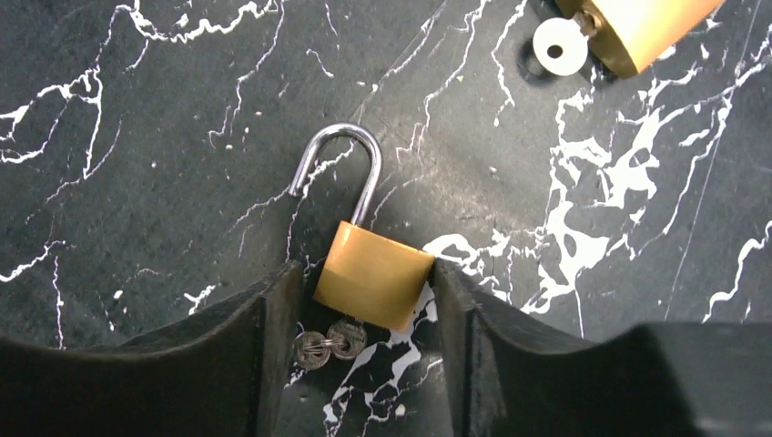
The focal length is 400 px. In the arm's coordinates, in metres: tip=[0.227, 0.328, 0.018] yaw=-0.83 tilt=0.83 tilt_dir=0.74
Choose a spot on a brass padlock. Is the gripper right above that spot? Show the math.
Brass padlock: at (376, 269)
Where the gripper would land: (365, 269)
Error right in the image ~ 0.004 m
Error up in the image ~ 0.002 m
Image right, in the arm's axes = (cos(yaw), sin(yaw)) = (cos(-0.83), sin(-0.83)) = (0.675, -0.738)
Image up, in the arm's axes = (-sin(yaw), cos(yaw)) = (0.738, 0.675)
Move = error right * image right + error up * image up = 0.004 * (0.675, -0.738) + 0.002 * (0.738, 0.675) = (0.004, -0.002) m
New position = tip + move = (0.227, 0.328) + (0.004, -0.002) = (0.231, 0.326) m
Length of the move = sqrt(0.004**2 + (-0.002)**2) = 0.004 m
Lined up (within 0.02 m)? 0.004 < 0.02, so yes
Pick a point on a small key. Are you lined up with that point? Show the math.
Small key: at (347, 332)
Where the gripper would land: (365, 269)
Error right in the image ~ -0.007 m
Error up in the image ~ -0.026 m
Image right, in the arm's axes = (cos(yaw), sin(yaw)) = (cos(-0.83), sin(-0.83)) = (0.675, -0.738)
Image up, in the arm's axes = (-sin(yaw), cos(yaw)) = (0.738, 0.675)
Move = error right * image right + error up * image up = -0.007 * (0.675, -0.738) + (-0.026) * (0.738, 0.675) = (-0.024, -0.012) m
New position = tip + move = (0.227, 0.328) + (-0.024, -0.012) = (0.203, 0.316) m
Length of the move = sqrt((-0.024)**2 + (-0.012)**2) = 0.027 m
Lined up (within 0.02 m)? 0.027 >= 0.02, so no
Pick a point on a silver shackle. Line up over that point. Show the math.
Silver shackle: at (341, 129)
Where the gripper would land: (365, 269)
Error right in the image ~ -0.009 m
Error up in the image ~ 0.053 m
Image right, in the arm's axes = (cos(yaw), sin(yaw)) = (cos(-0.83), sin(-0.83)) = (0.675, -0.738)
Image up, in the arm's axes = (-sin(yaw), cos(yaw)) = (0.738, 0.675)
Move = error right * image right + error up * image up = -0.009 * (0.675, -0.738) + 0.053 * (0.738, 0.675) = (0.033, 0.042) m
New position = tip + move = (0.227, 0.328) + (0.033, 0.042) = (0.260, 0.370) m
Length of the move = sqrt(0.033**2 + 0.042**2) = 0.053 m
Lined up before moving (within 0.02 m)? 0.053 >= 0.02, so no
